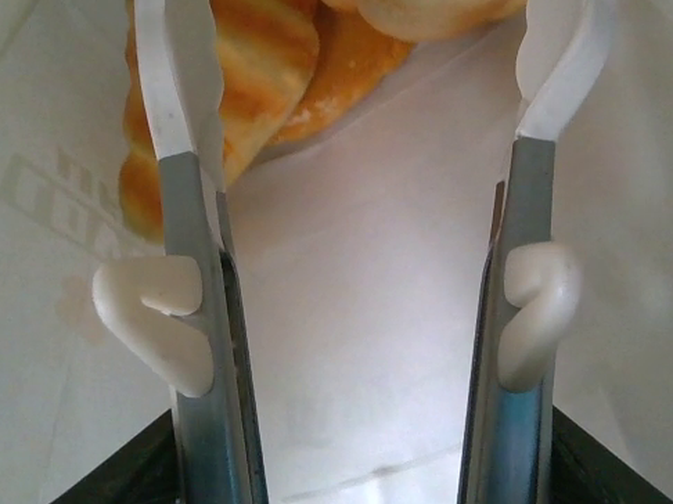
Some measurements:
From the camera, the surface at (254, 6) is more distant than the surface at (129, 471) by 146 mm.
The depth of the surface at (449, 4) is 198 mm.
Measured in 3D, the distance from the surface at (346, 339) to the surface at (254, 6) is 149 mm.
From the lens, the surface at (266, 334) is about 273 mm away.
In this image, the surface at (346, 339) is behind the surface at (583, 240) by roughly 45 mm.
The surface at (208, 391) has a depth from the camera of 79 mm.
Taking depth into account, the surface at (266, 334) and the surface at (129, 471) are 201 mm apart.
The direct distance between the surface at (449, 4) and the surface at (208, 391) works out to 174 mm.
